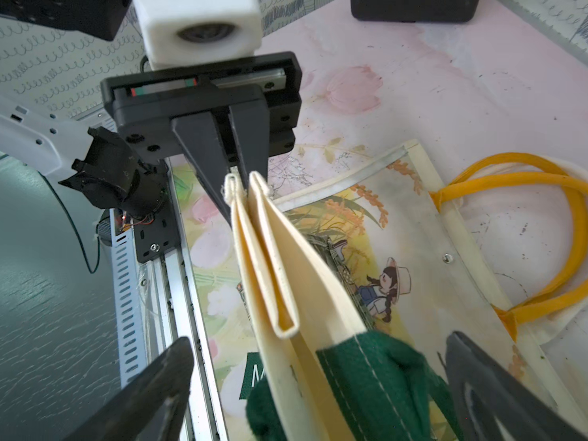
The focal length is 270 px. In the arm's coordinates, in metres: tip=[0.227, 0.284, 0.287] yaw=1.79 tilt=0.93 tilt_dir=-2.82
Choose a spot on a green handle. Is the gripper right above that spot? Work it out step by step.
Green handle: at (371, 377)
Where the gripper would land: (319, 349)
Error right in the picture ≈ 0.018 m
Error up in the picture ≈ -0.007 m
Picture right, in the arm's axes = (cos(yaw), sin(yaw)) = (cos(1.79), sin(1.79)) = (-0.217, 0.976)
Picture up, in the arm's axes = (-sin(yaw), cos(yaw)) = (-0.976, -0.217)
Move = error right · picture right + error up · picture up = 0.018 · (-0.217, 0.976) + (-0.007) · (-0.976, -0.217) = (0.003, 0.019) m
New position = tip + move = (0.227, 0.284) + (0.003, 0.019) = (0.230, 0.303) m
Distance to move = √(0.003² + 0.019²) = 0.019 m
Lined up (within 0.02 m)? 0.019 < 0.02, so yes
